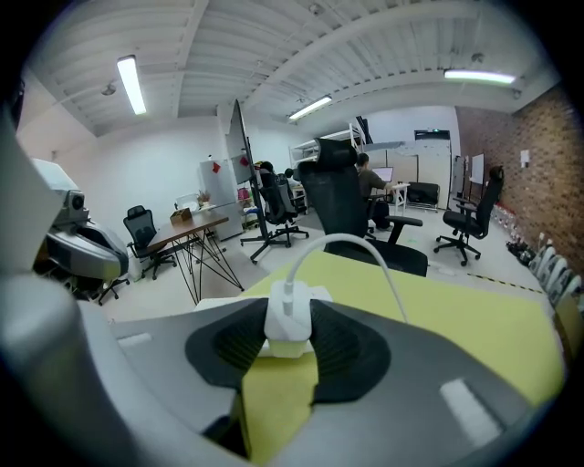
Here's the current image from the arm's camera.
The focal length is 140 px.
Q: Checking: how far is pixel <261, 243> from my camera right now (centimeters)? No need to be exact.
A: 215 centimeters.
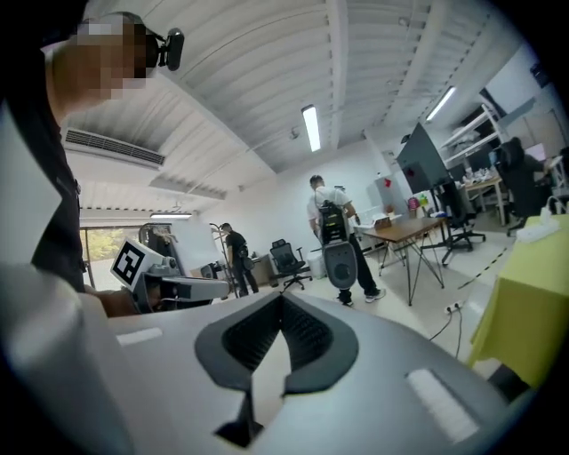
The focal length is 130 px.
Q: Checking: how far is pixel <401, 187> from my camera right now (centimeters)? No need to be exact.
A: 235 centimeters.
